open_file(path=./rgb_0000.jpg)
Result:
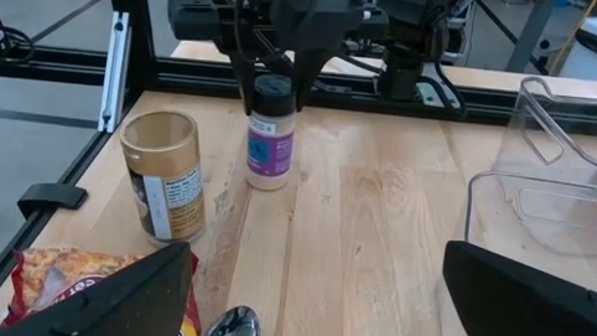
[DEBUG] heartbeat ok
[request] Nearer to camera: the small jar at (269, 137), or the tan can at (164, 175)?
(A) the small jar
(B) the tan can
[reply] (B)
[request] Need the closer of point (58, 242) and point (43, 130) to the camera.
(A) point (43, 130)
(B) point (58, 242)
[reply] (B)
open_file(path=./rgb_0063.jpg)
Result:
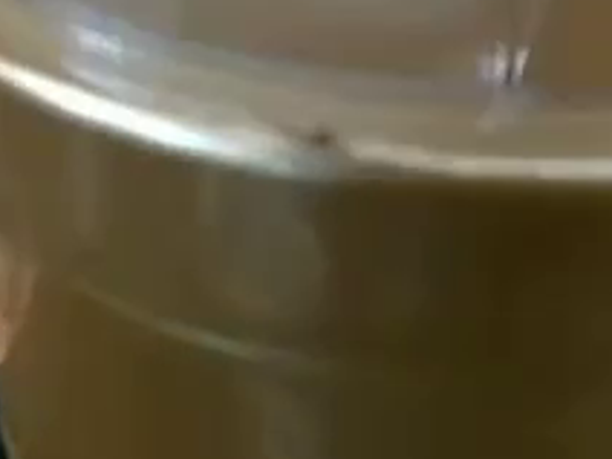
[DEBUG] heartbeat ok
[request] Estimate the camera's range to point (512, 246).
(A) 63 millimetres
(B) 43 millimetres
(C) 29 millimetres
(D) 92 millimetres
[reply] (B)
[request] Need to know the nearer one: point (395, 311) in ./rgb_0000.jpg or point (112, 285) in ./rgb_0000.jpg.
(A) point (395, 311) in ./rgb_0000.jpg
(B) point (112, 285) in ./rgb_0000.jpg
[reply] (B)
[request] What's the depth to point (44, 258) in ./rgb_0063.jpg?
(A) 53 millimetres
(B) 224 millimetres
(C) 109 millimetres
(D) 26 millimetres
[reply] (A)
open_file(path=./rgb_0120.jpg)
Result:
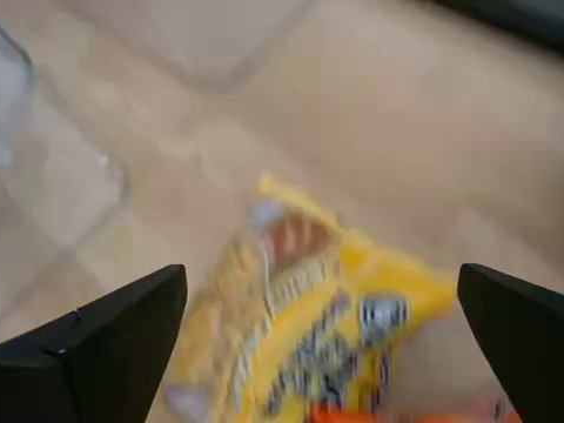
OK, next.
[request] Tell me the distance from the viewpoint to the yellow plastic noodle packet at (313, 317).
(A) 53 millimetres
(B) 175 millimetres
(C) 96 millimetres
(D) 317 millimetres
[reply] (B)
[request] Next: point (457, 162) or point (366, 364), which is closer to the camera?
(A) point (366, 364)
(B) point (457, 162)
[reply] (A)
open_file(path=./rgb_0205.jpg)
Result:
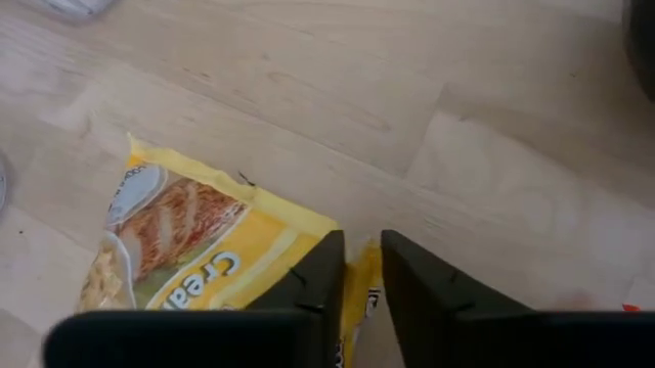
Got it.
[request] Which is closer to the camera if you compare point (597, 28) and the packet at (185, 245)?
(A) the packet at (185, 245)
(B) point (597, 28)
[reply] (A)
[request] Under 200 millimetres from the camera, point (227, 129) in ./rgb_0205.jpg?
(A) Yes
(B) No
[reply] (A)
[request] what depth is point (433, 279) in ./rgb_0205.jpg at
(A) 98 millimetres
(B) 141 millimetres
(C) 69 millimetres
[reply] (C)
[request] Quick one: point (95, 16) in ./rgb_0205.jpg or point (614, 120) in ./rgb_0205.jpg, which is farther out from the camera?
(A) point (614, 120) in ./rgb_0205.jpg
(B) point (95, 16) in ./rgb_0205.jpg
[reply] (B)
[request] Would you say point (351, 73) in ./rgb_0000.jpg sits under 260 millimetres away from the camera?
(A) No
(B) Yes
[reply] (A)
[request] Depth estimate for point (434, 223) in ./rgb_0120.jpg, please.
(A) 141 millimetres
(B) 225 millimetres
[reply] (B)
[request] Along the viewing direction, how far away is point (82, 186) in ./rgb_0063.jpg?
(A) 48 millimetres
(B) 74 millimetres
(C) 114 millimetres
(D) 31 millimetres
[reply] (A)
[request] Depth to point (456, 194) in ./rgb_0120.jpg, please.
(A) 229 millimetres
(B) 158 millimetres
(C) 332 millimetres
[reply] (A)
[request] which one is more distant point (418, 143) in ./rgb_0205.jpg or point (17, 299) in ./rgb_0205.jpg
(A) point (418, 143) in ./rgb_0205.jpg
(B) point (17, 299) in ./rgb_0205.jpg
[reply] (B)
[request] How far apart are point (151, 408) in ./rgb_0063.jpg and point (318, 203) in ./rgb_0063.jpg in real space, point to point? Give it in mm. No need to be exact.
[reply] 18 millimetres
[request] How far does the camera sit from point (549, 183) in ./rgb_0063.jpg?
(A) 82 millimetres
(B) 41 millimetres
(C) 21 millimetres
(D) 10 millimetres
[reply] (B)
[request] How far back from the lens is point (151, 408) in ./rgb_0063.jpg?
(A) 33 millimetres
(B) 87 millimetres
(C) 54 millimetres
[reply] (C)
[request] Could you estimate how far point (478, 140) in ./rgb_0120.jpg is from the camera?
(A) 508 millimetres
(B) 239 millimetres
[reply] (B)
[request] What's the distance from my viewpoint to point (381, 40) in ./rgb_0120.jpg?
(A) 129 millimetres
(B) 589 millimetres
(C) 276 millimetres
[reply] (C)
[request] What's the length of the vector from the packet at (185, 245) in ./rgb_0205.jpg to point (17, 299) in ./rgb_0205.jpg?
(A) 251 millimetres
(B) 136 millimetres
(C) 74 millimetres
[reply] (B)
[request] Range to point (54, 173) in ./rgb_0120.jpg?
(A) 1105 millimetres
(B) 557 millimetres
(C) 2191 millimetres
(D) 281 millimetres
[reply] (D)
